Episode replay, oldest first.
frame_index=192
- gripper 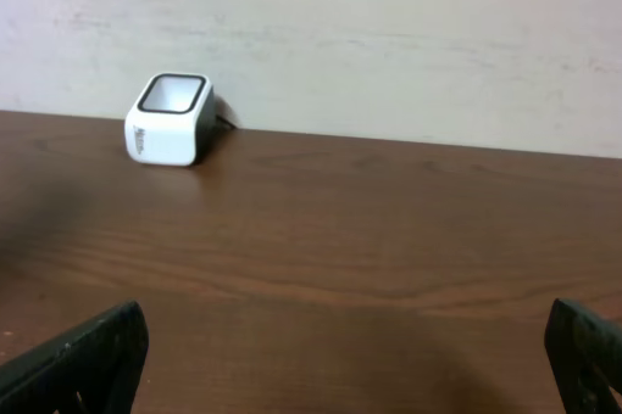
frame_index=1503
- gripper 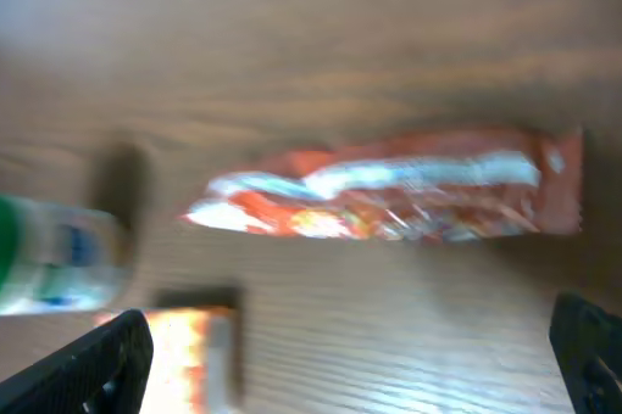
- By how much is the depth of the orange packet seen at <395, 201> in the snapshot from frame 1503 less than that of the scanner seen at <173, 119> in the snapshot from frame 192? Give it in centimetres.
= 28.6
